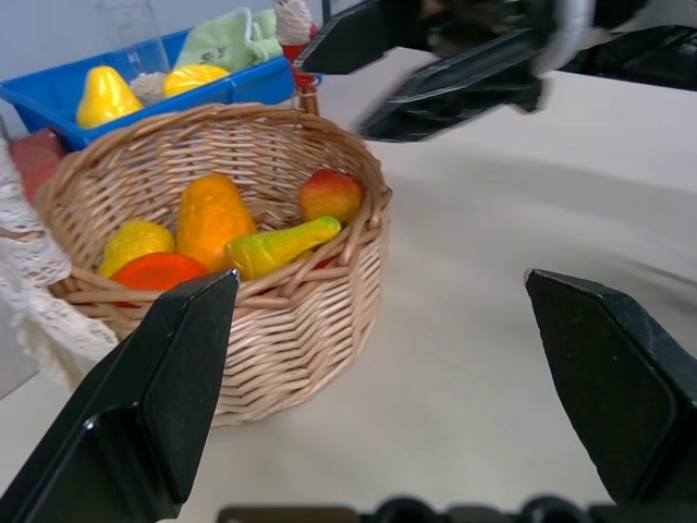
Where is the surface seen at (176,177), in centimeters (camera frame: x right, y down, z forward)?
(-12.5, -6.3, 31.7)

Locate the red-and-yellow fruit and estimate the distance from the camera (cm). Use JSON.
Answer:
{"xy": [329, 195], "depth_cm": 26.6}

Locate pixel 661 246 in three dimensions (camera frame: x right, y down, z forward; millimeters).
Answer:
(246, -12, 331)

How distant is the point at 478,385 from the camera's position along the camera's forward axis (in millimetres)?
250

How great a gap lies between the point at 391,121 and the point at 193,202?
0.667 feet

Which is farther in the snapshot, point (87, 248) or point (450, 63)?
point (87, 248)

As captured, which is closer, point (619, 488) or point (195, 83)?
point (619, 488)

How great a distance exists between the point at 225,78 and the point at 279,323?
40.0cm

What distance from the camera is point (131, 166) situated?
29.1cm

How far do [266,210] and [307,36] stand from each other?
0.140 metres

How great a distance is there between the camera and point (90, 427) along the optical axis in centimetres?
5.6

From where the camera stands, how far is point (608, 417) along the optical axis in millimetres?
73

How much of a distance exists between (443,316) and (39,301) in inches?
8.83

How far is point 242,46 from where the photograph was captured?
0.544 m

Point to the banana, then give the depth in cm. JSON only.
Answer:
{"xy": [281, 245], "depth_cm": 21.2}

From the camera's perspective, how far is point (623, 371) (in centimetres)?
6.9

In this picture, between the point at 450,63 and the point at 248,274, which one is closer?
the point at 450,63

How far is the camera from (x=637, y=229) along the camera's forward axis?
0.348 m

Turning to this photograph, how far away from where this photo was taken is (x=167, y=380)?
0.213ft
